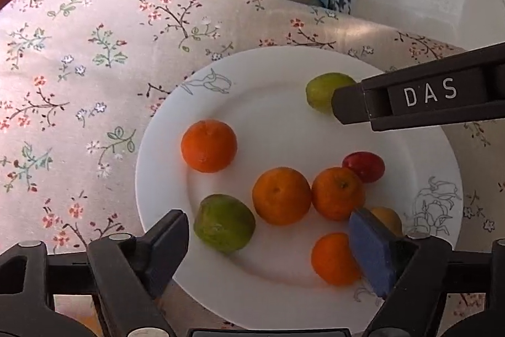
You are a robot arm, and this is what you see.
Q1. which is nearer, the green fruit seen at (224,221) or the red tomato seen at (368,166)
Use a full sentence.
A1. Between the red tomato seen at (368,166) and the green fruit seen at (224,221), the nearer to the camera turns out to be the green fruit.

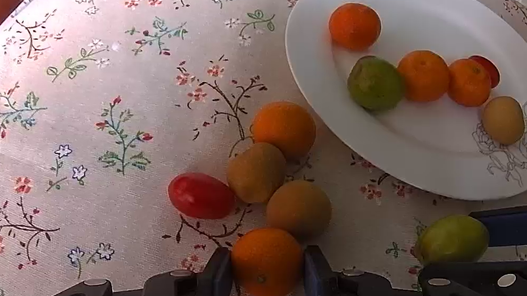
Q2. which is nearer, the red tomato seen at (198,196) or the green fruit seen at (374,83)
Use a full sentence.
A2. Between the green fruit seen at (374,83) and the red tomato seen at (198,196), the nearer to the camera turns out to be the red tomato.

